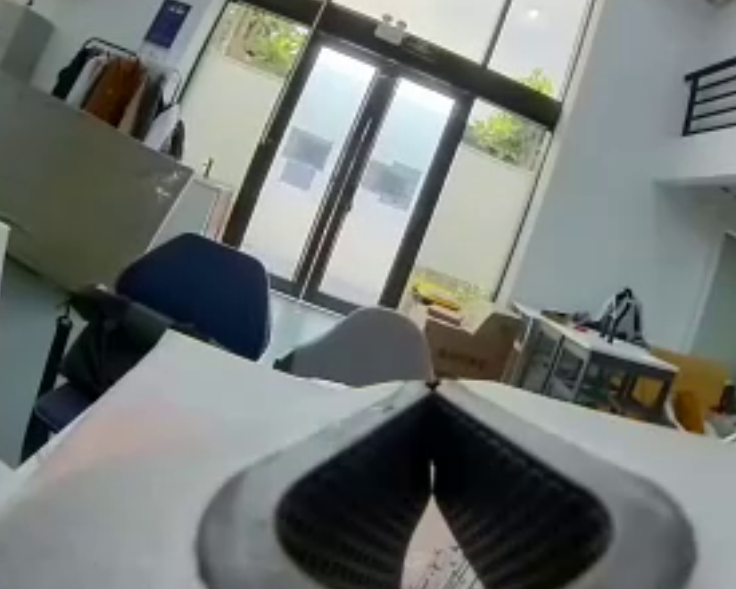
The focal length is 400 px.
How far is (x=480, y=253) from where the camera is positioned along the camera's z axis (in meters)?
3.875

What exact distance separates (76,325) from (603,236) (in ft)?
13.351

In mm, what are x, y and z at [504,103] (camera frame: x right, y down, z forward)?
(1321, -1846, 3481)

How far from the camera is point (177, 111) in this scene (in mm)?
2957

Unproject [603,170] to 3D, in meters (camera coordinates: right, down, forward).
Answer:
(2.321, -1.152, 3.427)

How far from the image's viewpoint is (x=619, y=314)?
300.9 centimetres

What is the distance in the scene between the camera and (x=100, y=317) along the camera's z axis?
97.9 cm

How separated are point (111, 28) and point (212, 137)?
1.461 metres

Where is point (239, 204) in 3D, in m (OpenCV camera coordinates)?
(-1.207, -0.794, 3.686)

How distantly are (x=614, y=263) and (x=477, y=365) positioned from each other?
1.921 metres

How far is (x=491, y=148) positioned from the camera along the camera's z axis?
3651 mm

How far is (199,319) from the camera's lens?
1094mm

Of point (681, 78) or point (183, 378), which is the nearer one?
point (183, 378)

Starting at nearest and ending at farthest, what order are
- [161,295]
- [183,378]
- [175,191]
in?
[183,378] → [161,295] → [175,191]

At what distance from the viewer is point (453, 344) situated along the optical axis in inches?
117.81

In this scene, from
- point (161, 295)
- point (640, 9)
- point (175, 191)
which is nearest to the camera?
point (161, 295)

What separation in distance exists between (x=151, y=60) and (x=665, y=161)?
5.081 meters

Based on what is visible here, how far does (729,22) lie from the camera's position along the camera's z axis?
2.654m

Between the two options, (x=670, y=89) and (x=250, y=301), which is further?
(x=670, y=89)

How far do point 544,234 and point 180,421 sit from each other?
11.952 ft

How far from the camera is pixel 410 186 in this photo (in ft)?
12.210

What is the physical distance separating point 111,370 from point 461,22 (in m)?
4.042

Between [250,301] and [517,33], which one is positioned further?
[517,33]
